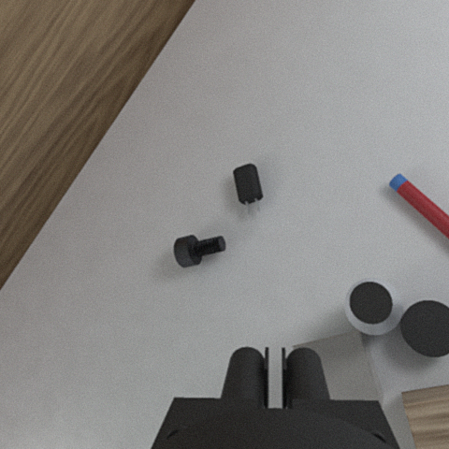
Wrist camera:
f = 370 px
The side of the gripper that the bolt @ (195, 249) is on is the left.
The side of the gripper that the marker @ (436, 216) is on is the right.
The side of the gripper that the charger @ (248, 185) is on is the left.
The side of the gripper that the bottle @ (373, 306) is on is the right.
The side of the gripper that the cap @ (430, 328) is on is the right.
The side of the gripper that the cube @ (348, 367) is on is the right.
